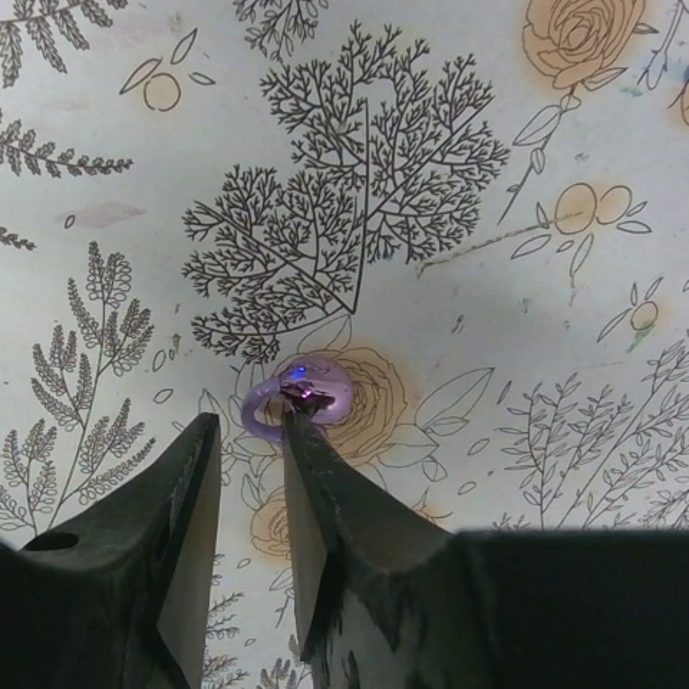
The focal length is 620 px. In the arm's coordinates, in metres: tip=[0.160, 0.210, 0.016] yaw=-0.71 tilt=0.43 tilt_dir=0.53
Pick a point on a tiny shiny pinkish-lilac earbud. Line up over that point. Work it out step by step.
Tiny shiny pinkish-lilac earbud: at (313, 386)
Where the gripper would land: (243, 397)
Gap right in the image ≈ 0.019 m
Gap up in the image ≈ 0.001 m
Image right, in the arm's axes = (cos(yaw), sin(yaw)) = (cos(-0.71), sin(-0.71)) = (0.758, -0.652)
Image up, in the arm's axes = (-sin(yaw), cos(yaw)) = (0.652, 0.758)
Move = gap right * image right + gap up * image up = 0.019 * (0.758, -0.652) + 0.001 * (0.652, 0.758) = (0.015, -0.012) m
Goal = tip + move = (0.160, 0.210) + (0.015, -0.012) = (0.175, 0.198) m
Distance to move = sqrt(0.015^2 + (-0.012)^2) = 0.019 m
Lined up before the move (within 0.02 m)? 0.019 < 0.02, so yes
